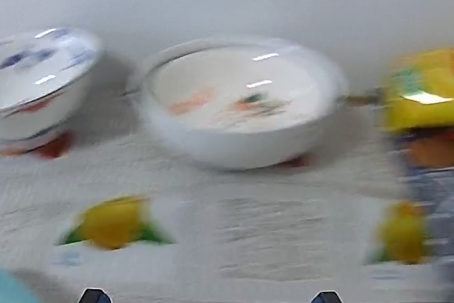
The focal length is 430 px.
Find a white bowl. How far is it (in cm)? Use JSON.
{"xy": [230, 102], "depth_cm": 46.1}
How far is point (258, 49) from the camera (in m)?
0.462
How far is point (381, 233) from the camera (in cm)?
33.4
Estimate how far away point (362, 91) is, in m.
0.513
